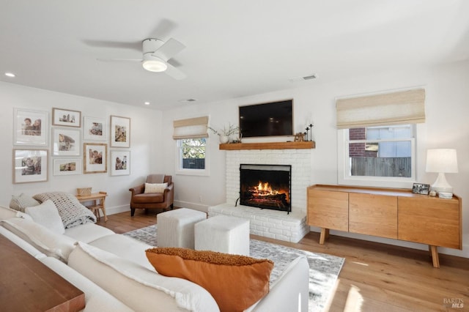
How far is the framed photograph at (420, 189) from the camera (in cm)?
295.5
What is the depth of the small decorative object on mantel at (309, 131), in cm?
404.3
